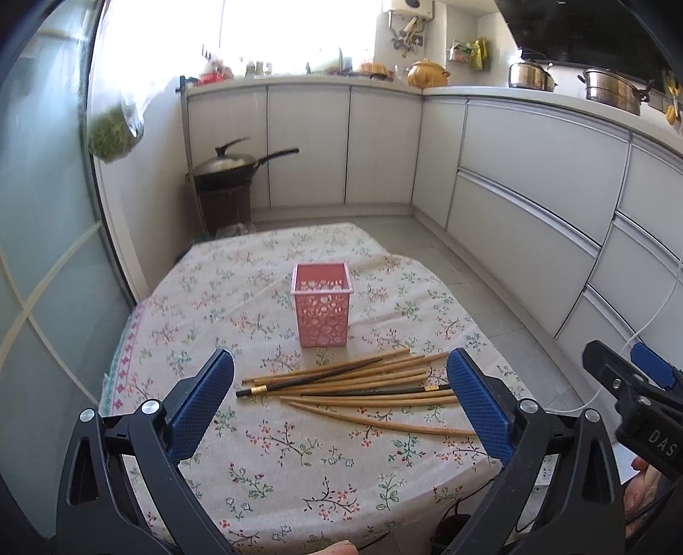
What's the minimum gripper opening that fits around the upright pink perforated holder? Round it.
3 inches.
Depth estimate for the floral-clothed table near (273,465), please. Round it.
9 inches.
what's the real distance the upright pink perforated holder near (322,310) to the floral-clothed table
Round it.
8 inches.
